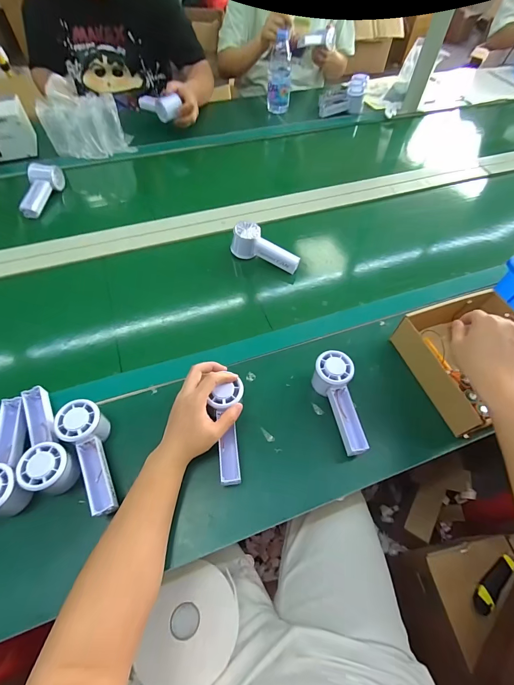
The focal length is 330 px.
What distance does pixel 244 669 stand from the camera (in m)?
0.438

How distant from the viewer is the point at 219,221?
77.7 centimetres

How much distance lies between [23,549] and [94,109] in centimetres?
98.6

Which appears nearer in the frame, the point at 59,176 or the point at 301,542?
the point at 301,542

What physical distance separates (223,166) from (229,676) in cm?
142.6

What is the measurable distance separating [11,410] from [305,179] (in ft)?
4.509

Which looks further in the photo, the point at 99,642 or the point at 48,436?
the point at 48,436

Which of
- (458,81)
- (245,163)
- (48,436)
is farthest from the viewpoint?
(458,81)

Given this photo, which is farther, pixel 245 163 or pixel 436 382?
pixel 245 163

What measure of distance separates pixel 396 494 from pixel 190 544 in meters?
0.957

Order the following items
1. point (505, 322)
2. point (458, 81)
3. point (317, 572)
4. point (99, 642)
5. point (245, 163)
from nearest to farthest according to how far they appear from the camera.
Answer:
point (99, 642), point (505, 322), point (317, 572), point (245, 163), point (458, 81)

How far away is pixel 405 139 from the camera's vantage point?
1.235 meters

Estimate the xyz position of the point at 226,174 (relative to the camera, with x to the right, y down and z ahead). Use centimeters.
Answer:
(-12.5, -67.8, 131.7)

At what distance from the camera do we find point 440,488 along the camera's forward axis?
40.12 inches

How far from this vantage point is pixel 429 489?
3.341ft

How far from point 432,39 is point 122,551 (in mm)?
1507

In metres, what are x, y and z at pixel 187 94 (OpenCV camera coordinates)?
(-0.204, -0.730, 0.963)

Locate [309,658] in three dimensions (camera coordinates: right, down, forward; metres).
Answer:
(0.070, 0.421, 0.436)

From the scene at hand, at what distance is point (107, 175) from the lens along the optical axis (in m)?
1.014

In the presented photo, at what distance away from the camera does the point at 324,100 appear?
1.134 metres

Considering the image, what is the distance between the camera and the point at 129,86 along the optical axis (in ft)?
4.039

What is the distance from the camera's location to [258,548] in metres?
1.070

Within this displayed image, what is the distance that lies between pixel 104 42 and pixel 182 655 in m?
1.670
